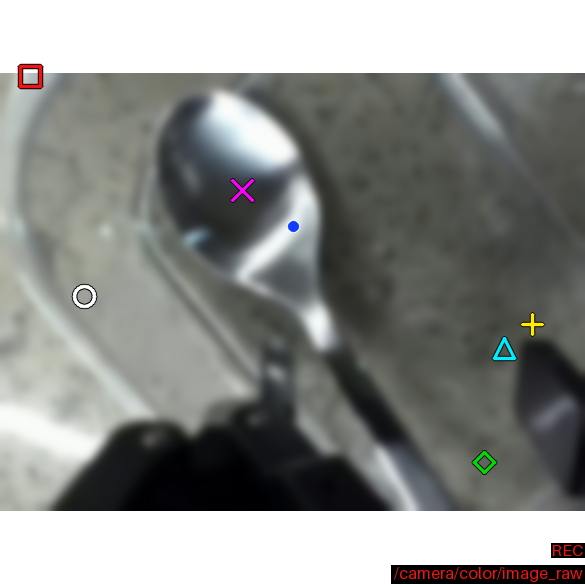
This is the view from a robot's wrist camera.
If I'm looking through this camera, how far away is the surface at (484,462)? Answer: around 0.199 metres
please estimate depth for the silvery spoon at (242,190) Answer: around 0.186 metres
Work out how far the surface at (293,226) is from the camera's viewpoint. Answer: around 0.187 metres
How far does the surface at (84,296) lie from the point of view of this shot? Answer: around 0.194 metres
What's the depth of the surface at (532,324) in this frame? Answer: around 0.195 metres
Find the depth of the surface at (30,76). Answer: around 0.188 metres
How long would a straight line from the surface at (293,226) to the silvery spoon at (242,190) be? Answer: around 0.017 metres
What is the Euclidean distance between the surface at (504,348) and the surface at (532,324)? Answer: around 0.011 metres
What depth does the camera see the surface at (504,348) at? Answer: around 0.196 metres
